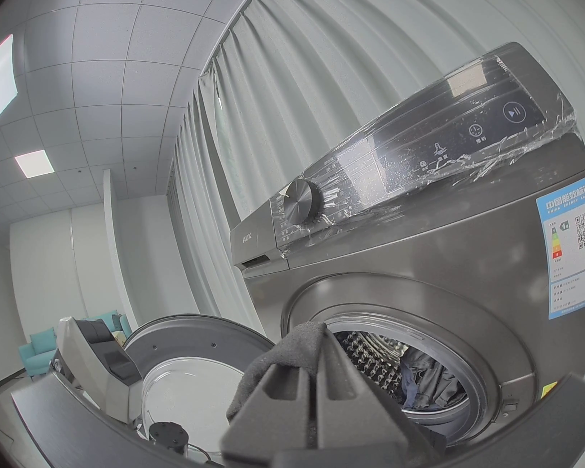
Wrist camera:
Please report the distance between the lens and the surface at column 336, row 105.
735 millimeters

Of the two, the surface at column 463, row 265 and the surface at column 218, row 342, which one is farther back?
The surface at column 218, row 342

Which is nearest the camera out of the surface at column 462, row 251 and the surface at column 143, row 268?
The surface at column 462, row 251

Is the surface at column 174, row 156 nearer than 1000 millimeters to the camera or not?
No

What distance is the surface at column 201, row 368 from the camera at?
314 millimeters

From the surface at column 218, row 342, how far is the surface at column 201, row 368?
74 millimeters

